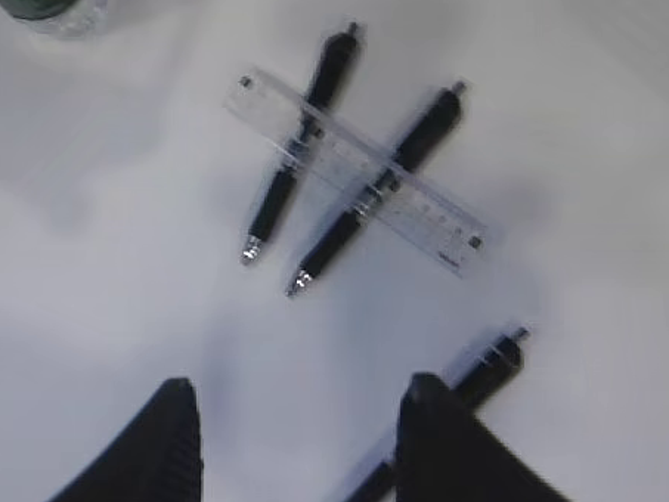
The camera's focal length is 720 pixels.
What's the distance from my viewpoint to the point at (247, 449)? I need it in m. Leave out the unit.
0.370
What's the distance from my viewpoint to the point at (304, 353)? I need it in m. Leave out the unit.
0.376
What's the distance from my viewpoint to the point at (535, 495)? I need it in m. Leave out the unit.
0.083
